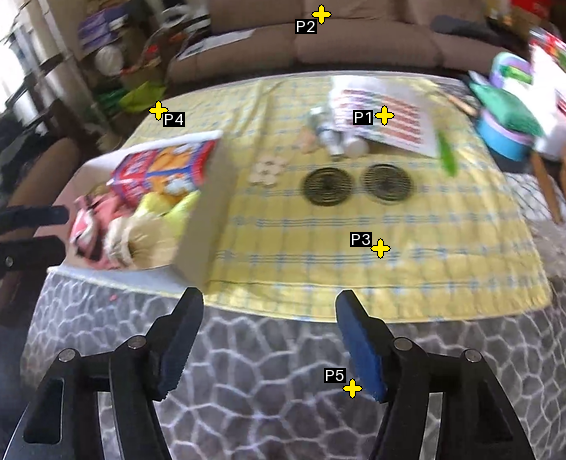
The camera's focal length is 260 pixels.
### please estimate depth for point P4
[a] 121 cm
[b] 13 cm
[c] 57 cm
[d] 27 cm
c

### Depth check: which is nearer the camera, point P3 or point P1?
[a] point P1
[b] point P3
b

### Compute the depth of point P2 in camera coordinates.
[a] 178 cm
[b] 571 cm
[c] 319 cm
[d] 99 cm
d

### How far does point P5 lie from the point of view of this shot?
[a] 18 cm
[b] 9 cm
a

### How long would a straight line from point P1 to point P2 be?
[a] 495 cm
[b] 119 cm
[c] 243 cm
b

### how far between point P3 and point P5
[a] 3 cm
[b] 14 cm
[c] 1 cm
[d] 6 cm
b

